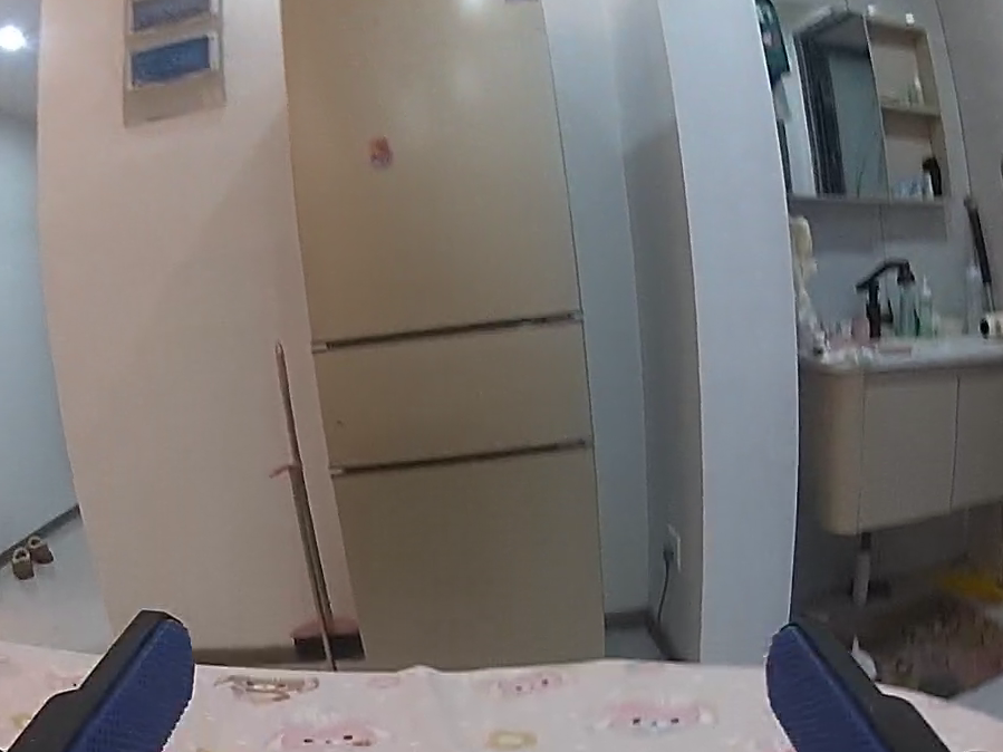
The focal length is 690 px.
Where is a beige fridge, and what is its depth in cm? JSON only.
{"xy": [418, 65], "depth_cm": 117.7}
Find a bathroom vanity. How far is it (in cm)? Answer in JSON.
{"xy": [908, 427], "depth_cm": 139.6}
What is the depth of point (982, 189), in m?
1.624
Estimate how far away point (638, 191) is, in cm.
161.0
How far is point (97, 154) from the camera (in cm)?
163.1
